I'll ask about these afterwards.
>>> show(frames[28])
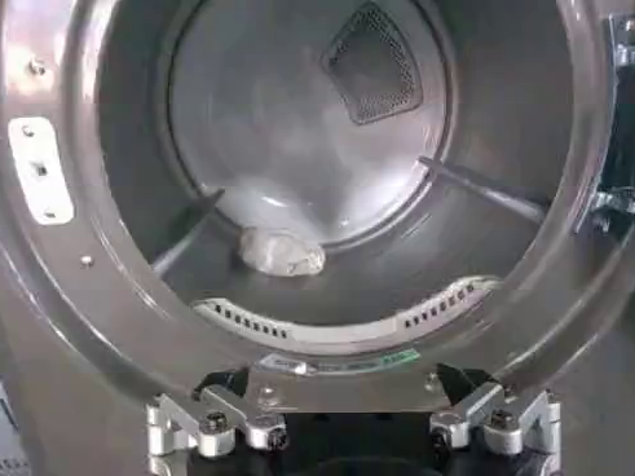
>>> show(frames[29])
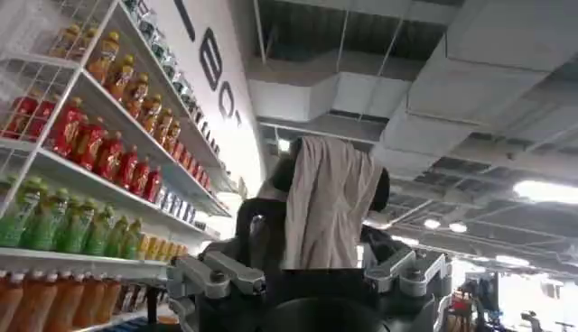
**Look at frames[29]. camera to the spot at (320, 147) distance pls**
The spot at (320, 147) sits about 54.4 cm away.

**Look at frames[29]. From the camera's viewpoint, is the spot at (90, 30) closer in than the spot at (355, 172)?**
No

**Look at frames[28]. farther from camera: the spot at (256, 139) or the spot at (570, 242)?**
That's the spot at (256, 139).

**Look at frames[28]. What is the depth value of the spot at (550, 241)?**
It's roughly 17.4 cm from the lens.

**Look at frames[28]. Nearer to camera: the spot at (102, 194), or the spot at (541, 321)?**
The spot at (102, 194) is closer to the camera.

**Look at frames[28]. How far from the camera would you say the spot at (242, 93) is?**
That's 23.9 cm.

